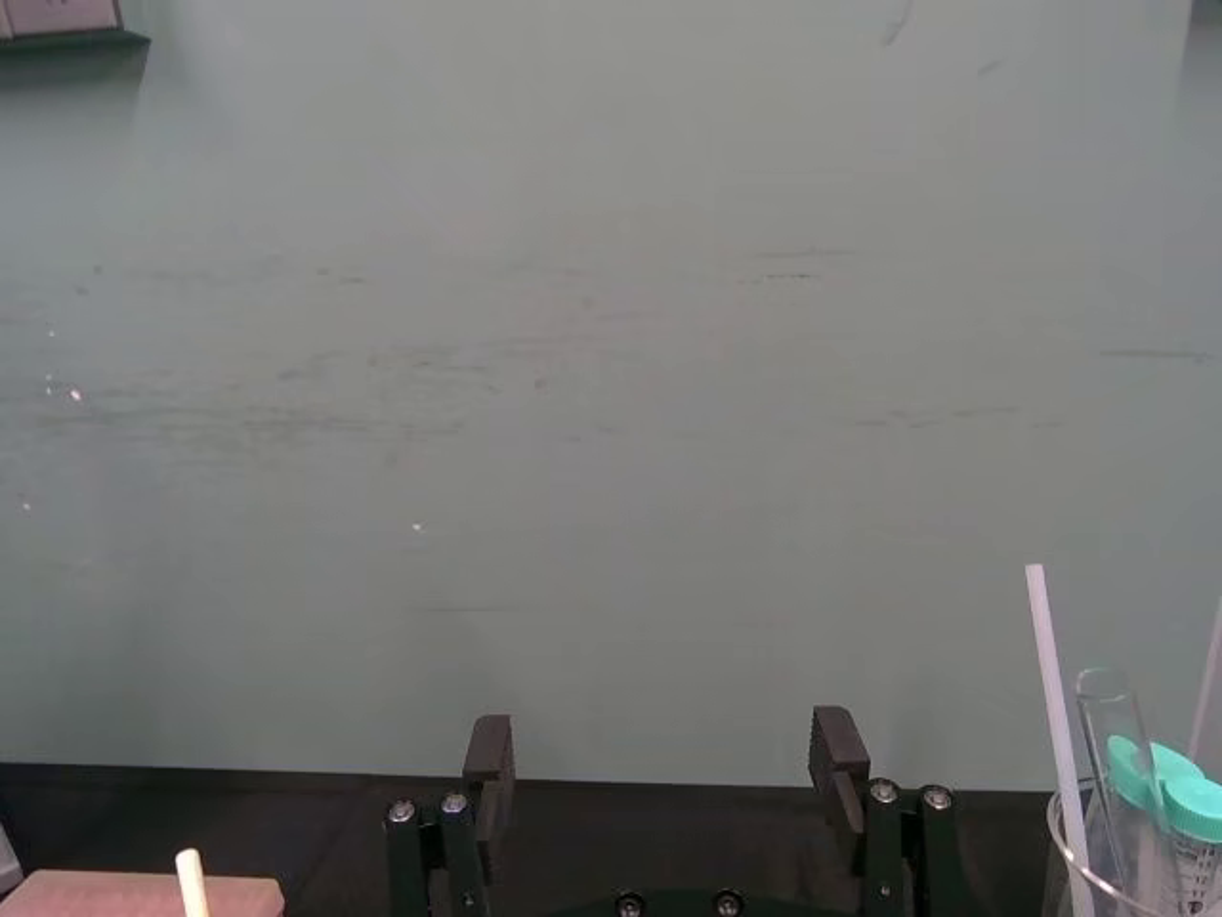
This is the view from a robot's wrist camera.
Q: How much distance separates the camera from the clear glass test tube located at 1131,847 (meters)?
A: 0.266 meters
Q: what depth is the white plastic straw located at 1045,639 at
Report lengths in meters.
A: 0.302 meters
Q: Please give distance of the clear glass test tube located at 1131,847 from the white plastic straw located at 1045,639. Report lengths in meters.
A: 0.076 meters
